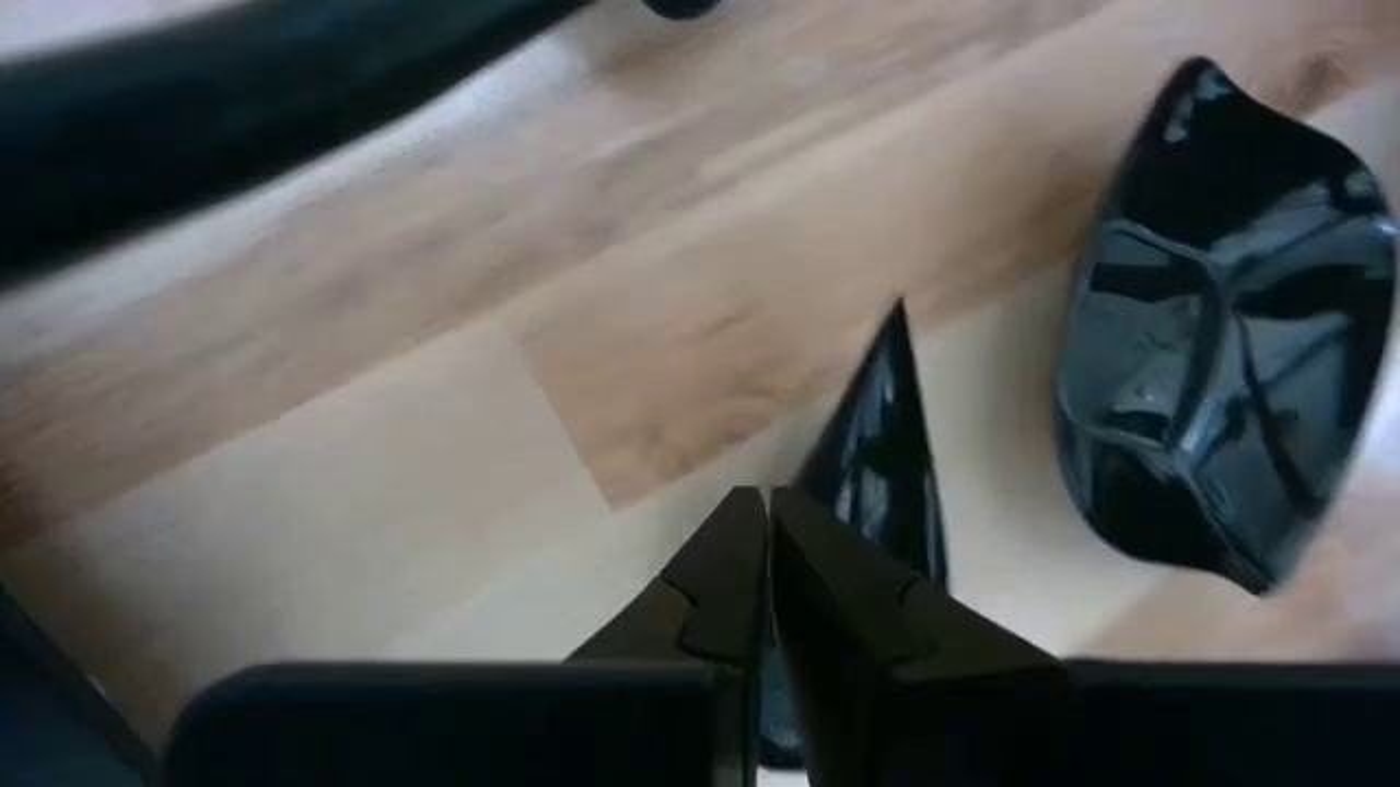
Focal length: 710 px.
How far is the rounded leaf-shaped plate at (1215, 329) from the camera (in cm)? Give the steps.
Physical size ≈ 9.0 cm
Opposite edges: (1150, 560), (1296, 123)
Size in pixels = sqrt((1296 - 1150)^2 + (560 - 123)^2) = 461 px
Depth = focal length * physical size / size in pixels = 710 * 9.0 / 461 = 13.9 cm
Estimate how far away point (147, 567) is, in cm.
11.6
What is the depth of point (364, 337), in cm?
11.9
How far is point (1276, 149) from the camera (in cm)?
13.5
